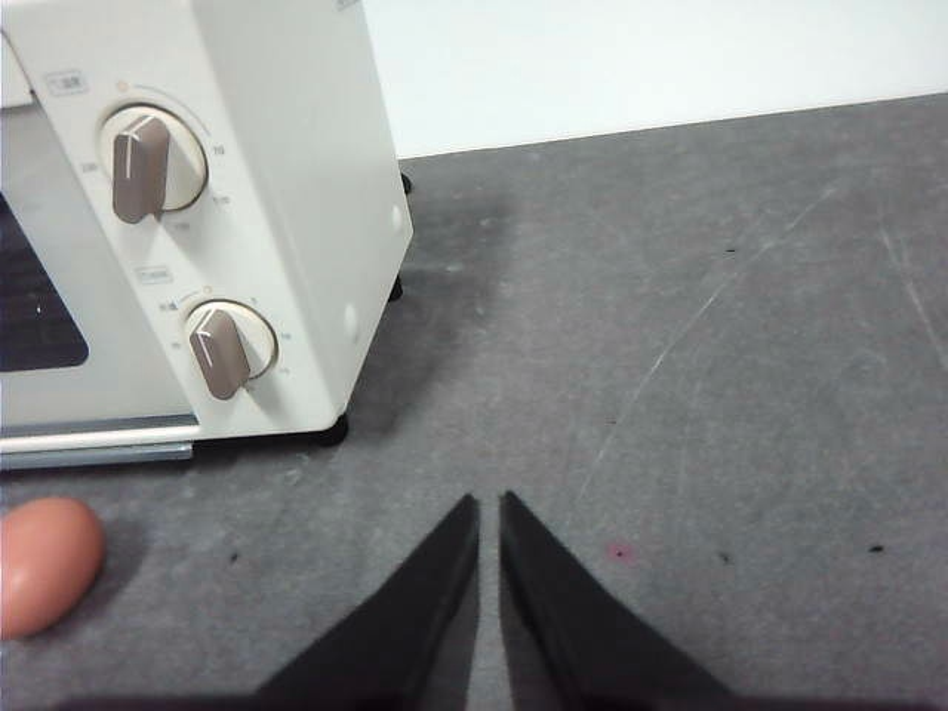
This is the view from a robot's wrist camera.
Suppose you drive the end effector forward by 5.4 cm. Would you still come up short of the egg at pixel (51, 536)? Yes
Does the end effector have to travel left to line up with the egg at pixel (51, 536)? Yes
